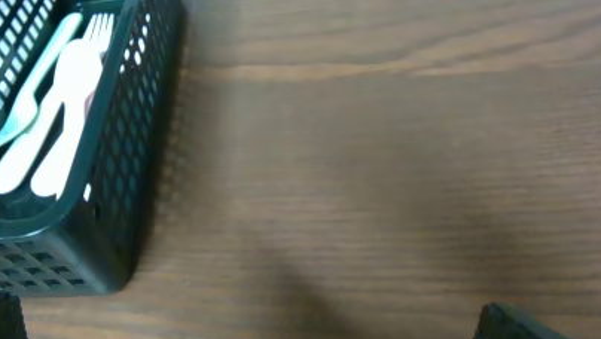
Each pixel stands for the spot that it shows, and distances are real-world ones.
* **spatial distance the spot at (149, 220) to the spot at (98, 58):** 5 inches
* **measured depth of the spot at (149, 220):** 10 inches
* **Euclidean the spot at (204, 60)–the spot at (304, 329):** 8 inches
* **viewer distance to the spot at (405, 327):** 8 inches
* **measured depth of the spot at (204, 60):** 13 inches
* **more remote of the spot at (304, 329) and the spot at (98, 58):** The spot at (98, 58)
